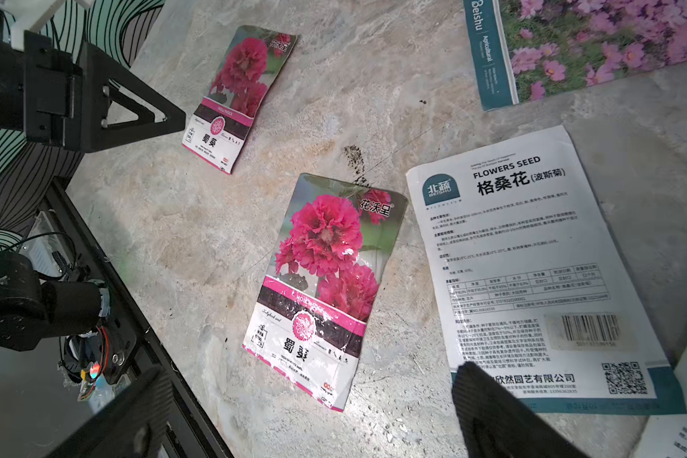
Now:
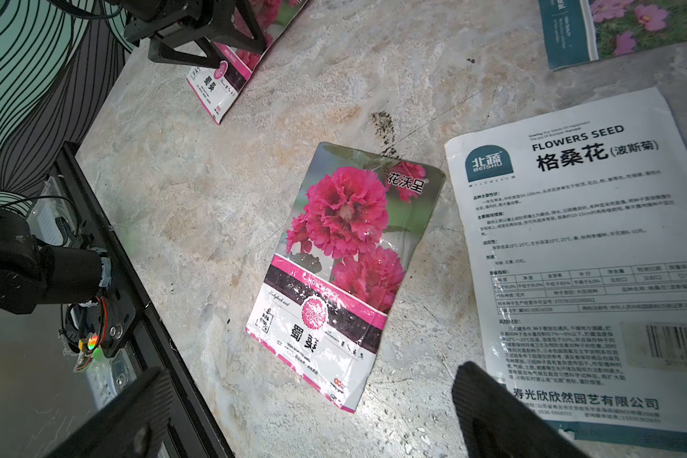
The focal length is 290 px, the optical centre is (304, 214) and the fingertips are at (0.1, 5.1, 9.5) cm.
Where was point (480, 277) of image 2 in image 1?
[439, 286]
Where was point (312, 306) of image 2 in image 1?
[301, 320]
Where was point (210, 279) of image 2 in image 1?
[206, 302]
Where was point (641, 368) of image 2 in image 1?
[560, 350]
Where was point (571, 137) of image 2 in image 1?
[502, 166]
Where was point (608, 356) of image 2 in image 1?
[536, 343]
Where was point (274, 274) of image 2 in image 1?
[266, 294]
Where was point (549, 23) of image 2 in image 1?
[481, 73]
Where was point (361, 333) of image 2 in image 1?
[344, 340]
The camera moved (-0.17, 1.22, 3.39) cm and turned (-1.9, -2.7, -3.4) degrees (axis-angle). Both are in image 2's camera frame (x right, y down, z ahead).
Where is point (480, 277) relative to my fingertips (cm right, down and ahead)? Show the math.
In image 1: (439, 286)
Lens distortion: small
Corrected for the turn = (439, 286) rotated by (1.9, 2.7, 3.4) degrees = (450, 286)
Shift in x = 450 - 480 = -30 px
Pixels from centre = 450 - 304 = 146 px
Depth = (focal length · move right - pixels from centre · move ahead) / shift = (290 · (-0.17) - 146 · 3.39) / (-30) = (-49.3 - 494.94) / (-30) = -544.24 / (-30) = 18.1 cm
Right of the camera ≈ 11.0 cm
Down from the camera ≈ 3.7 cm
From the fingertips = (right, down, depth) - fingertips = (11.0, 3.7, 18.1) - (0.1, 5.1, 9.5) = (10.9, -1.4, 8.6) cm
Between the fingers? no
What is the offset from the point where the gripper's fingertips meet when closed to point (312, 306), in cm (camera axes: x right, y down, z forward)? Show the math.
In image 1: (301, 320)
Lens distortion: small
Corrected for the turn = (301, 320) rotated by (1.9, 2.7, 3.4) degrees = (309, 309)
Shift in x = 309 - 312 = -3 px, too small to triangulate
Depth by eye ≈ 23.5 cm
Right of the camera ≈ 0.7 cm
Down from the camera ≈ 7.0 cm
From the fingertips = (right, down, depth) - fingertips = (0.7, 7.0, 23.5) - (0.1, 5.1, 9.5) = (0.6, 1.9, 14.0) cm
Between the fingers? no
